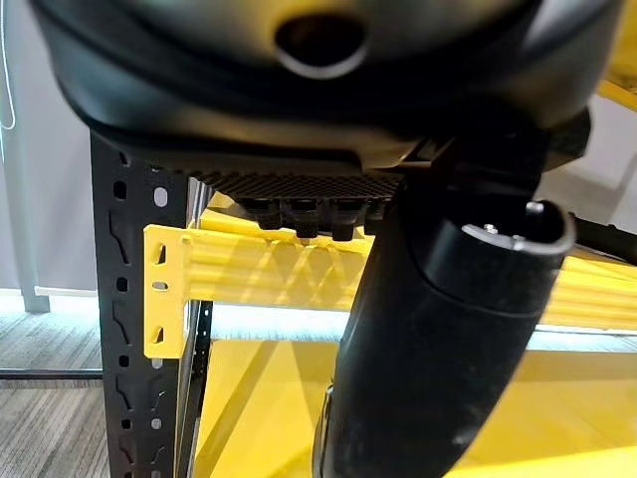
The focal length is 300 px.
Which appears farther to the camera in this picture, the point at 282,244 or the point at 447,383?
the point at 282,244

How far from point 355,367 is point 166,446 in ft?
0.985

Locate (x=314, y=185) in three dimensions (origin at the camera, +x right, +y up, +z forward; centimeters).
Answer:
(-0.5, 1.6, 7.4)

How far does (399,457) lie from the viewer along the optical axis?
0.244 feet

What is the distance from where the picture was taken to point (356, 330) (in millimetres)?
75

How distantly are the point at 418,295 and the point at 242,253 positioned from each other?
185 millimetres

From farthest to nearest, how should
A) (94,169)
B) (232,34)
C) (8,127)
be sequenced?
(8,127), (94,169), (232,34)

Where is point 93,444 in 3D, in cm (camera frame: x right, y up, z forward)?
(-54.4, -43.7, 68.4)

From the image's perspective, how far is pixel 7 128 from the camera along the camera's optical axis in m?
0.803

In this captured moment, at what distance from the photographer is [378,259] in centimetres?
7.1

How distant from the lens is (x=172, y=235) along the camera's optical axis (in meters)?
0.208

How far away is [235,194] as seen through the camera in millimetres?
80

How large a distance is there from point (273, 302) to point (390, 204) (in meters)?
0.187

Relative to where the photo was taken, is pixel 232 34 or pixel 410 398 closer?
pixel 232 34

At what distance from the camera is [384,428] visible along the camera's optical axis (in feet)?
0.238

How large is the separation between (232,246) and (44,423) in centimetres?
88.1

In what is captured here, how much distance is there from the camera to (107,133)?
0.051 meters

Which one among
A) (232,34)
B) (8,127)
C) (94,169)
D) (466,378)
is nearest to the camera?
(232,34)

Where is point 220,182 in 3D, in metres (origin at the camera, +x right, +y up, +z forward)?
(-0.026, 0.016, 0.071)

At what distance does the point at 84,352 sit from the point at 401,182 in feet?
4.029

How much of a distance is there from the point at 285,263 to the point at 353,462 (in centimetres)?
16.3

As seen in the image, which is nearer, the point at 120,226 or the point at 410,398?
the point at 410,398

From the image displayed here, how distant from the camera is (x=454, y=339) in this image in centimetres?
6.1
